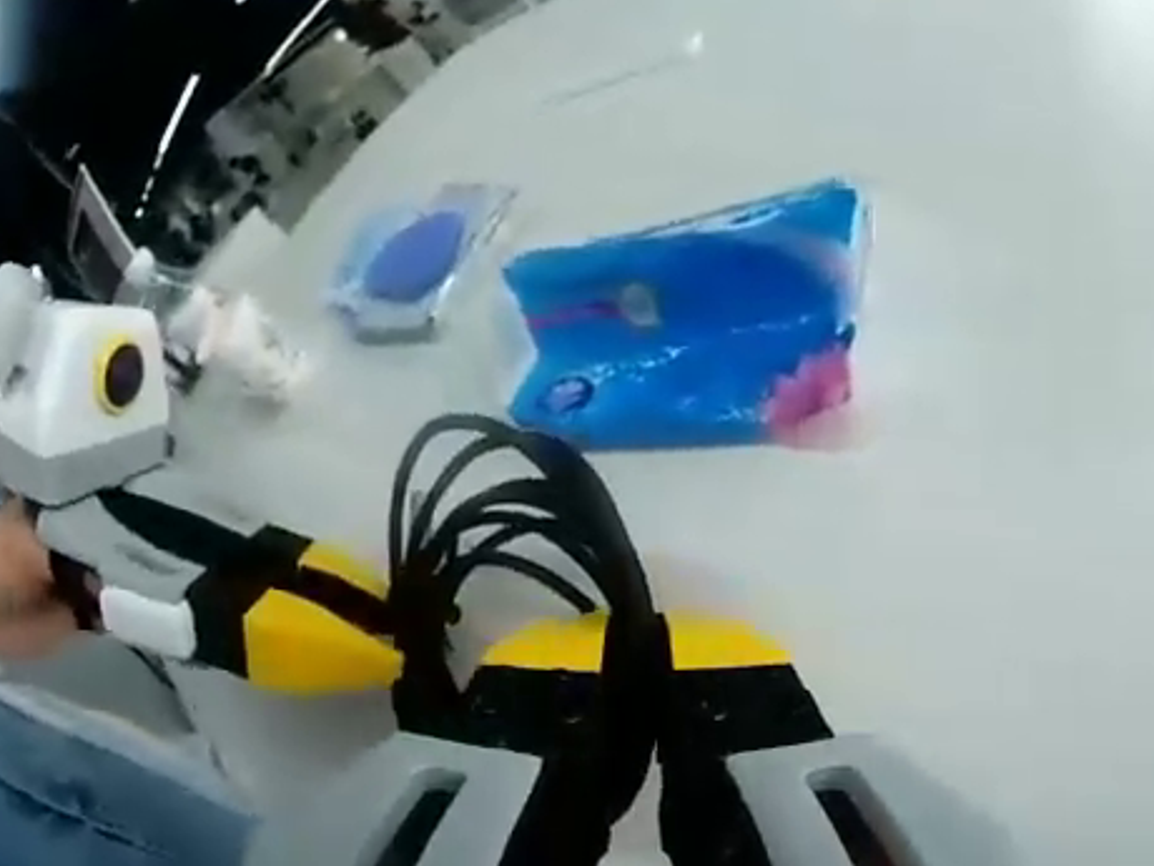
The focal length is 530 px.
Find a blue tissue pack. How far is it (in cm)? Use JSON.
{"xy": [691, 332], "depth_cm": 18.6}
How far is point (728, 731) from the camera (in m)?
0.062
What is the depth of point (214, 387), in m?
0.539
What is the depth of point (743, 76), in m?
0.297
